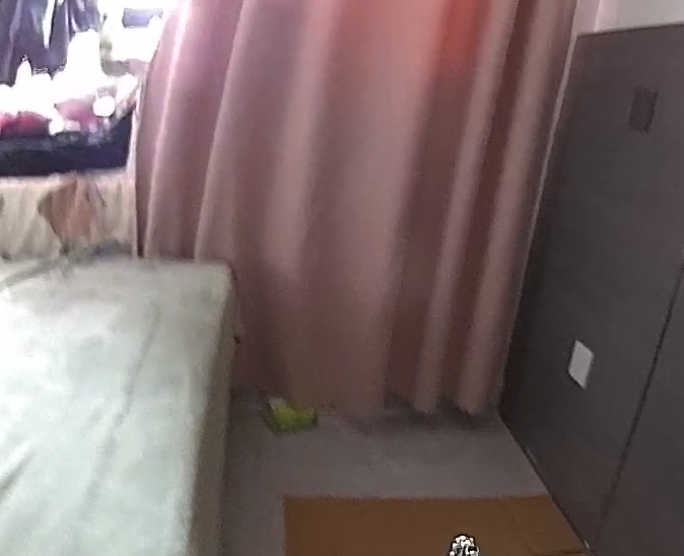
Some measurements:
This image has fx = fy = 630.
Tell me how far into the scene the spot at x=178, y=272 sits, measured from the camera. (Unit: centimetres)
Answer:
Close to 149.0cm.
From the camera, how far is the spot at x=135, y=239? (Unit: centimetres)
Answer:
It's roughly 162.1cm from the lens.
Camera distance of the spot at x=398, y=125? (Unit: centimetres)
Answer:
About 149.0cm.
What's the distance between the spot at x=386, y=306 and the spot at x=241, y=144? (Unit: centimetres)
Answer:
I get 55.9cm.
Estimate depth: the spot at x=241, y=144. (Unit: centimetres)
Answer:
About 152.4cm.
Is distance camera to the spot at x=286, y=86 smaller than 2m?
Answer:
yep
